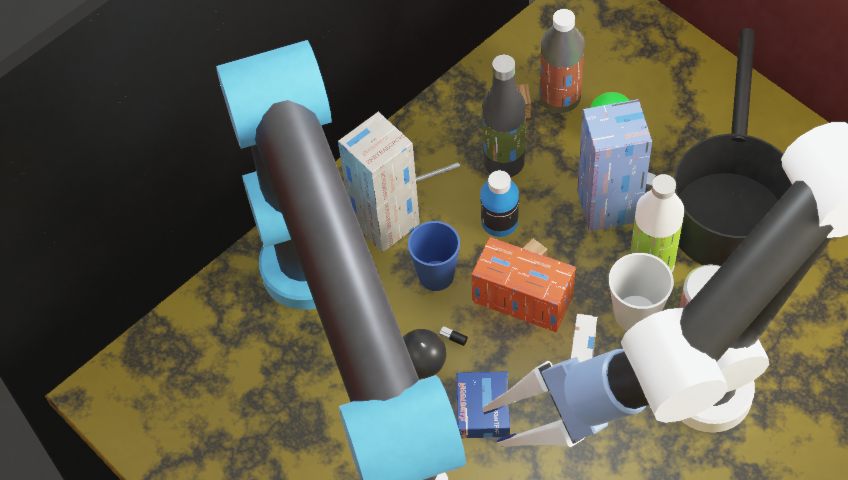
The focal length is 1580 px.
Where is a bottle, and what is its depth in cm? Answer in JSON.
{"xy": [504, 120], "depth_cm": 216.1}
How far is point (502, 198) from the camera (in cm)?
216.0
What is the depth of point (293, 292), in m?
2.158
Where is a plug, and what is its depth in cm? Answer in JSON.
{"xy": [453, 336], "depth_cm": 213.7}
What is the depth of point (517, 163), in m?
2.260
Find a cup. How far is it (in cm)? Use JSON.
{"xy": [639, 288], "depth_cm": 215.3}
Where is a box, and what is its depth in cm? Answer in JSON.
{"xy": [523, 284], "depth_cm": 209.9}
